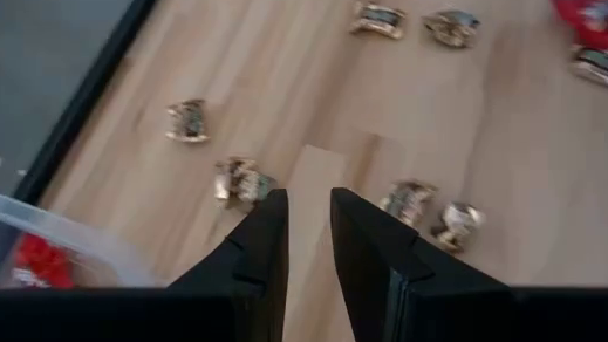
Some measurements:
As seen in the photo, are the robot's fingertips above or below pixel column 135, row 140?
below
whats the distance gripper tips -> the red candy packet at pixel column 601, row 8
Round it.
34 cm
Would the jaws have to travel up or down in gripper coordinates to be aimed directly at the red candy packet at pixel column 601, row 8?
up
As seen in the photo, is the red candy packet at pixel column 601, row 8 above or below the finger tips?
above
